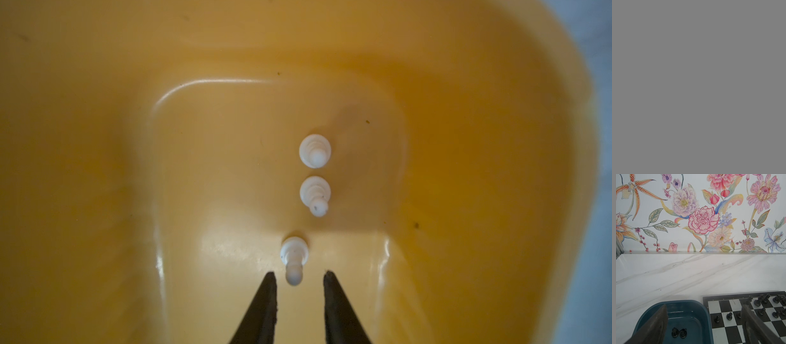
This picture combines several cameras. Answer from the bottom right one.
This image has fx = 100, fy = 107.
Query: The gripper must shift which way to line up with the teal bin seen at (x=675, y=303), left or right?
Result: left
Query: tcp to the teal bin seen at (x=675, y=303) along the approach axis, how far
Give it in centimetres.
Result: about 11.5 centimetres
